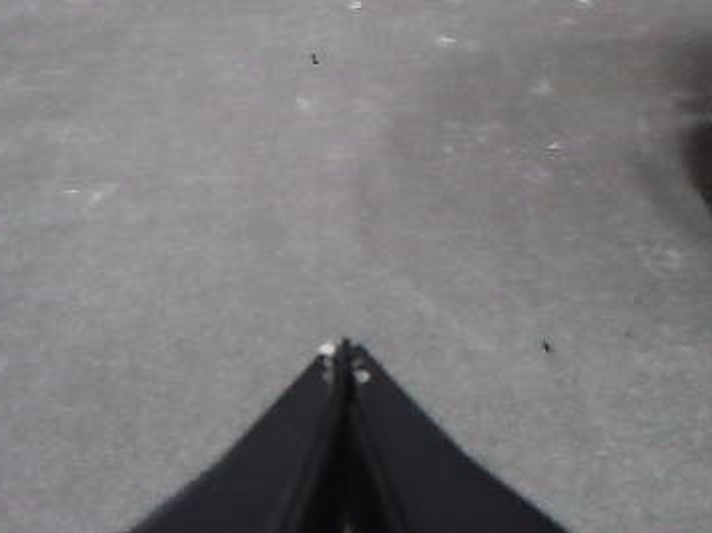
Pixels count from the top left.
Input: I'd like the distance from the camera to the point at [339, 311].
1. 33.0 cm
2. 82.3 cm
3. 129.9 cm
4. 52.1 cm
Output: 1
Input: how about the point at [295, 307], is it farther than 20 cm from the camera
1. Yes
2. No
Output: 1
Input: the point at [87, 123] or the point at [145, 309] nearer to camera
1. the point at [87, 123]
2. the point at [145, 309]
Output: 2
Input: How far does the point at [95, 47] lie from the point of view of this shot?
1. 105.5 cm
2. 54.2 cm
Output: 2
